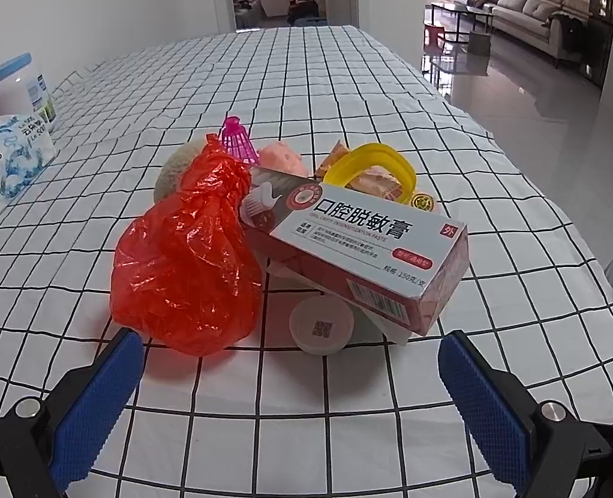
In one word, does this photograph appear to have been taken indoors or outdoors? Indoors
camera distance: the spot at (389,84) less than the spot at (204,273)? no
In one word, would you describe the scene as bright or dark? Bright
Can you tell how much farther the camera is from the spot at (224,86) than from the worktop at (292,464)? About 42.0 cm further away.
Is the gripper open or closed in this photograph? It is open.
What is the depth value of the spot at (436,63)? Roughly 302.1 cm.
